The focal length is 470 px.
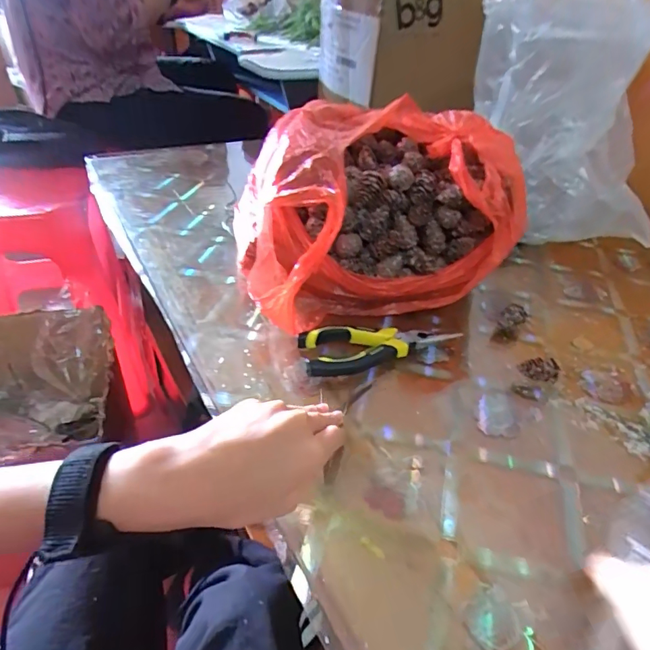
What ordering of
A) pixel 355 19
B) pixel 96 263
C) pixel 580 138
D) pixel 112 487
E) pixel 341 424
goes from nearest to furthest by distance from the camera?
pixel 112 487
pixel 341 424
pixel 580 138
pixel 355 19
pixel 96 263

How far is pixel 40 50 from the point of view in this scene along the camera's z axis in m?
1.050

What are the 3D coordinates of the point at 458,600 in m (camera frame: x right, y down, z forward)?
(0.080, 0.166, 0.284)

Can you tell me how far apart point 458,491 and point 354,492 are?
0.248 feet

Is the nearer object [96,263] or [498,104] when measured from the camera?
[498,104]

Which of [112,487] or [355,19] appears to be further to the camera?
[355,19]

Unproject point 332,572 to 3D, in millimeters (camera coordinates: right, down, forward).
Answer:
(4, 153, 292)

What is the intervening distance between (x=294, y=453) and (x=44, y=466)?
5.72 inches

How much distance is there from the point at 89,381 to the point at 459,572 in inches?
27.88

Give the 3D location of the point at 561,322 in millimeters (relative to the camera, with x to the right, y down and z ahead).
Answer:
(256, -3, 512)

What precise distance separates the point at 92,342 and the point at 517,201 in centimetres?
67.1

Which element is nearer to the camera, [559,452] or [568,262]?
[559,452]

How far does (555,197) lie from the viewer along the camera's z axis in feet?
1.899

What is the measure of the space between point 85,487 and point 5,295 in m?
1.090

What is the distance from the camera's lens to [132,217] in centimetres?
60.8

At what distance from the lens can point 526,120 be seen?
58.9cm

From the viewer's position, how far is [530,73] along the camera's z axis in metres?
0.562

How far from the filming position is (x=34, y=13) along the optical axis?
1.035m

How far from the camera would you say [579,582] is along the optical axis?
0.295 metres

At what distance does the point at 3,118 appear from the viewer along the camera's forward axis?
884 millimetres

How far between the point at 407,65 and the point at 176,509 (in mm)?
814

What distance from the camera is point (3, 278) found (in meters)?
1.108

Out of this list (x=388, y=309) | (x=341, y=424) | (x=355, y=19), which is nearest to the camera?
(x=341, y=424)
